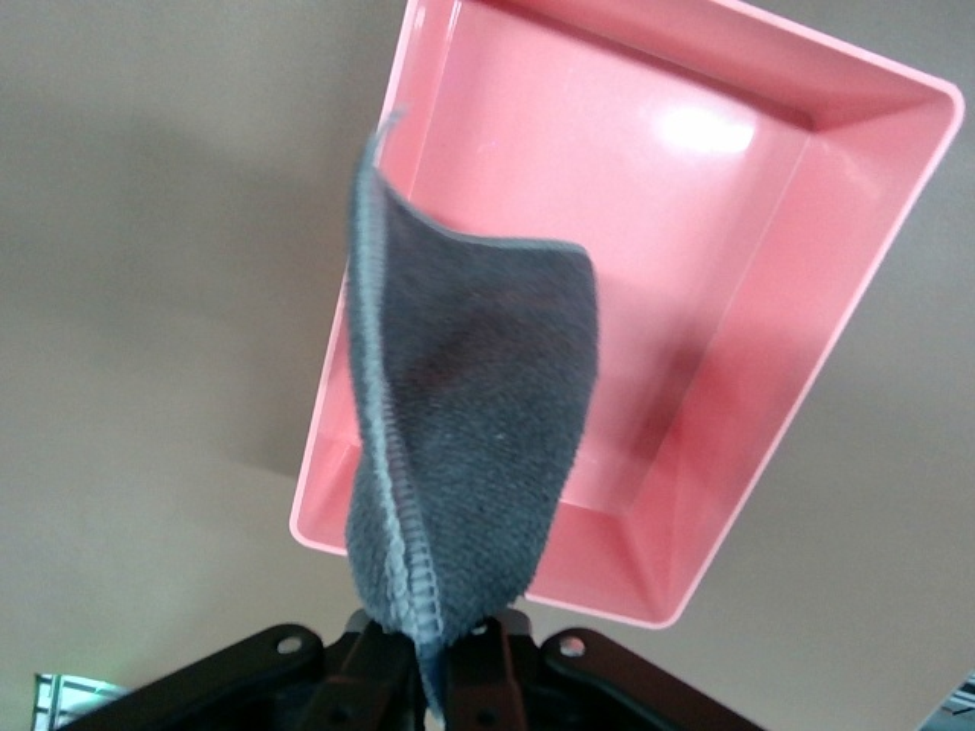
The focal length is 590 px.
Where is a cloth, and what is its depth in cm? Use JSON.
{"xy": [466, 442], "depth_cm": 14.0}
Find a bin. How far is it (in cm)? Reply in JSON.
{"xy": [852, 198], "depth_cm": 30.1}
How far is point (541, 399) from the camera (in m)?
0.158
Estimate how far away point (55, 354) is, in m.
0.398
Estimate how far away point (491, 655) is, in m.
0.108
